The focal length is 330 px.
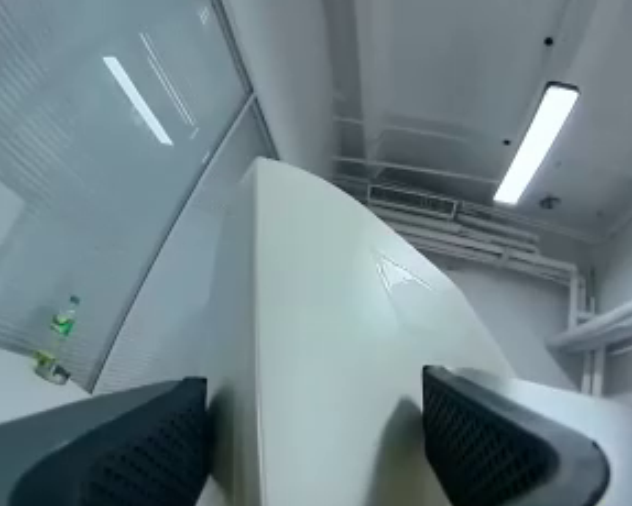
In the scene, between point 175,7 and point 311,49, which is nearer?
point 175,7

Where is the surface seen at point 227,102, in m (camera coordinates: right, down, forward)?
(-0.450, -0.760, 1.542)

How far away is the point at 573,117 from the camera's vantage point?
6.744 ft

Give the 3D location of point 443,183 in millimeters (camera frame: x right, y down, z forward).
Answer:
(1398, -733, 3448)

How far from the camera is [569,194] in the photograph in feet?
9.079

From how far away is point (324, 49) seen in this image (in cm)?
248.0

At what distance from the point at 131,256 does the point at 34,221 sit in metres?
0.446

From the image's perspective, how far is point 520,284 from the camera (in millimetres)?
3368

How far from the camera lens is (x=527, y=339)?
313.6 cm

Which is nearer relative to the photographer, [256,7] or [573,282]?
[256,7]

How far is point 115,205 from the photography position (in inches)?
42.53

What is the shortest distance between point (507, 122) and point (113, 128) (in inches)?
112.50

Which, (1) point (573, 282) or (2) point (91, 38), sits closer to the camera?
(2) point (91, 38)

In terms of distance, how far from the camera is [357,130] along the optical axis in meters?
3.273

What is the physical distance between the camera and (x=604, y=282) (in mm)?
2782

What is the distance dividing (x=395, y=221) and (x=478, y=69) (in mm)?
1661

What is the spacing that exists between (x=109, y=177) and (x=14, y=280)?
1.498ft

